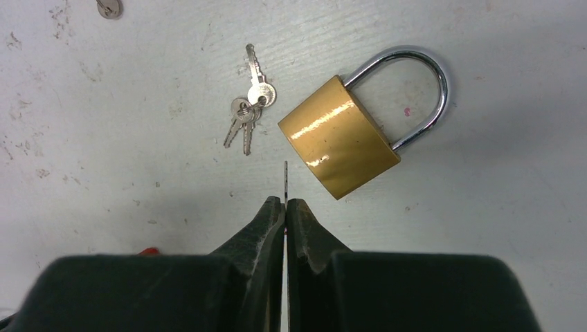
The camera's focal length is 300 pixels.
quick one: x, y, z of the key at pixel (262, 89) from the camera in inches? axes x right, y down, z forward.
(-0.8, -2.1, 8.3)
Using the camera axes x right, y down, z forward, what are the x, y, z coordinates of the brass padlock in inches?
(1.2, -0.6, 7.4)
